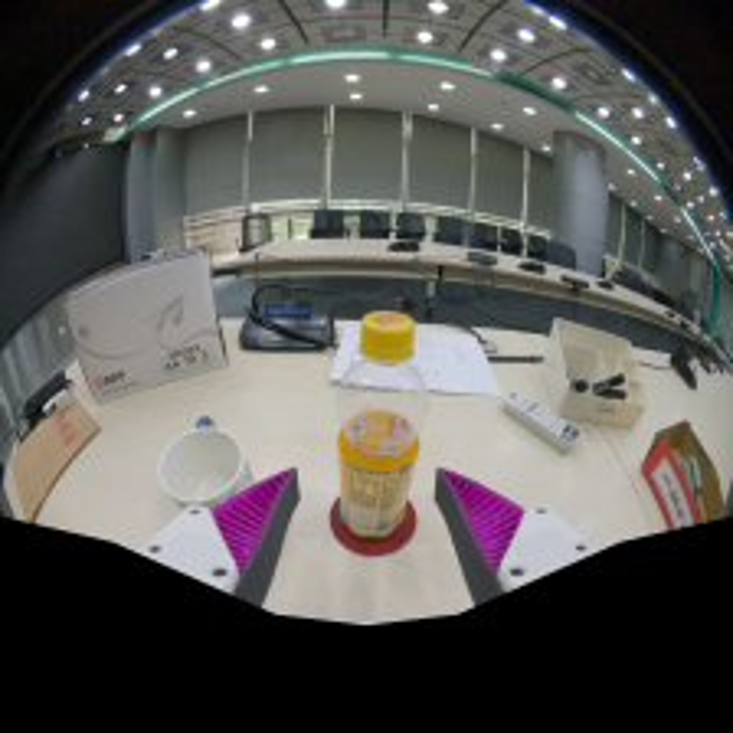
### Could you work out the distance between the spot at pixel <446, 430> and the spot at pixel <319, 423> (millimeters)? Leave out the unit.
180

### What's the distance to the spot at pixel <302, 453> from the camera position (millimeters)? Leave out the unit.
344

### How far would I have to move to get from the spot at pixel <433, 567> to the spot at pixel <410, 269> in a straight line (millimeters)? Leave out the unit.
1588

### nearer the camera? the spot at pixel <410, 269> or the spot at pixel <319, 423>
spot at pixel <319, 423>

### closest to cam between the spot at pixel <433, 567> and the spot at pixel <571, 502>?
spot at pixel <433, 567>

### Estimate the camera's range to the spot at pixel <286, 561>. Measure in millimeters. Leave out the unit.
218

